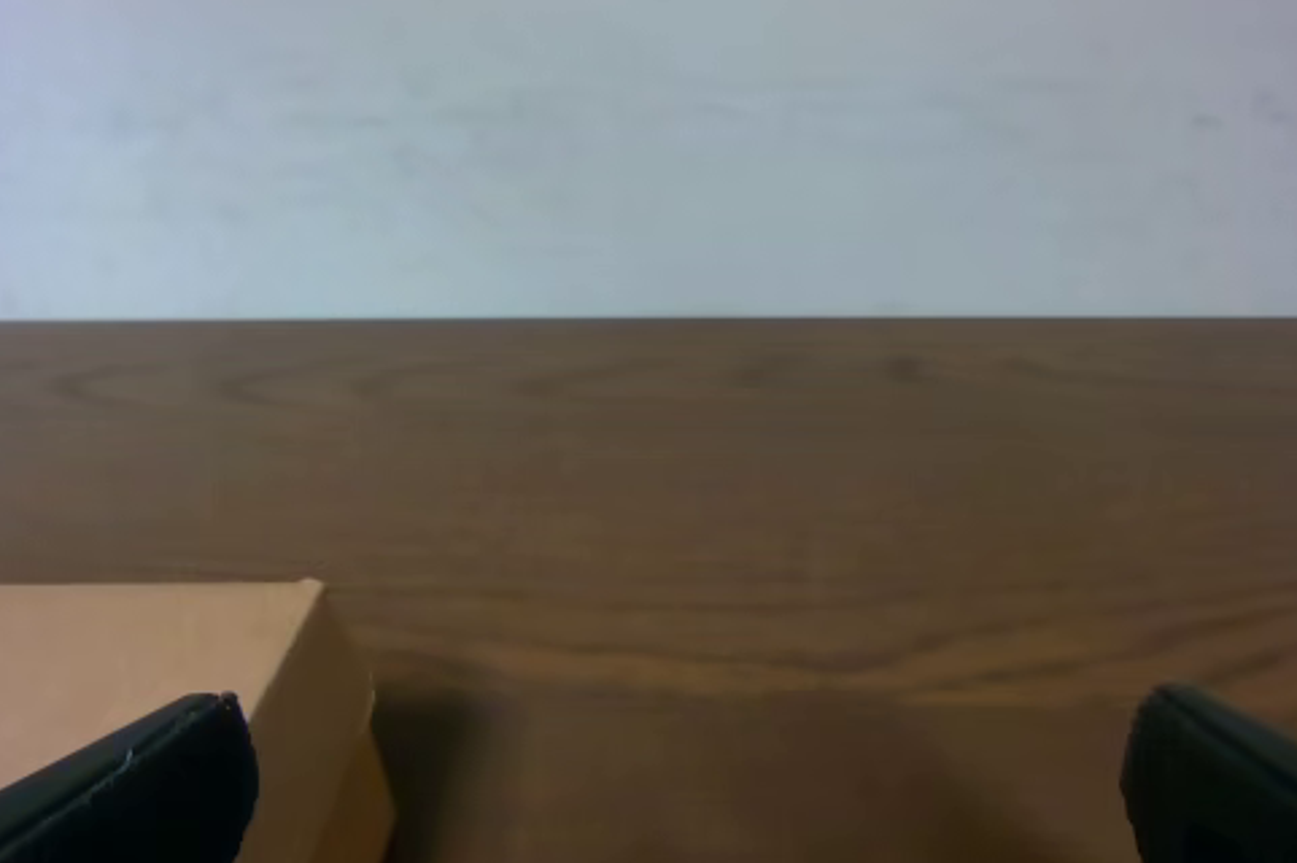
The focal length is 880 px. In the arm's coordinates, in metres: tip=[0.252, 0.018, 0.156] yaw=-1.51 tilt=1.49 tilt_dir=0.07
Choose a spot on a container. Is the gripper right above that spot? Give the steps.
Container: pixel (57, 686)
Where the gripper would land: below the image
Error right in the image ~ -0.143 m
Error up in the image ~ 0.078 m
Image right, in the arm's axes = (cos(yaw), sin(yaw)) = (cos(-1.51), sin(-1.51)) = (0.061, -0.998)
Image up, in the arm's axes = (-sin(yaw), cos(yaw)) = (0.998, 0.061)
Move = error right * image right + error up * image up = -0.143 * (0.061, -0.998) + 0.078 * (0.998, 0.061) = (0.069, 0.147) m
Target = tip + move = (0.252, 0.018) + (0.069, 0.147) = (0.321, 0.165) m
Length of the move = sqrt(0.069**2 + 0.147**2) = 0.162 m
Lined up (within 0.02 m)? 0.162 >= 0.02, so no
